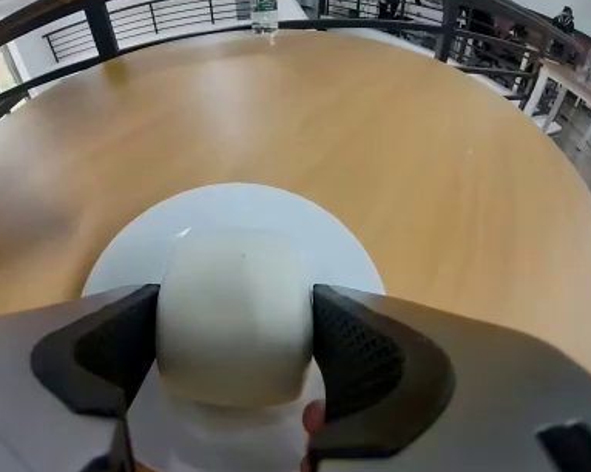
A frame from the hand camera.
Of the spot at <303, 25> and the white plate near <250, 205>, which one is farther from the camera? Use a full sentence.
From the camera's viewpoint, the farther of the white plate near <250, 205> and the spot at <303, 25> is the spot at <303, 25>.
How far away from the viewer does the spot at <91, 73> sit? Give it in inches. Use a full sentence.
In camera coordinates, the spot at <91, 73> has a depth of 12.7 inches.
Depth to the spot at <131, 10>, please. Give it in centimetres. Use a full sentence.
Seen from the camera, the spot at <131, 10> lies at a depth of 256.7 centimetres.
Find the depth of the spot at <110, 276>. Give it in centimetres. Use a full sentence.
Relative to the camera, the spot at <110, 276> sits at a depth of 11.2 centimetres.
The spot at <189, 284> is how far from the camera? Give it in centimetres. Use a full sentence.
The spot at <189, 284> sits 7.6 centimetres from the camera.
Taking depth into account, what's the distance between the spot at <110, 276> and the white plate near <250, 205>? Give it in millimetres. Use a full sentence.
The straight-line distance between the spot at <110, 276> and the white plate near <250, 205> is 97 millimetres.
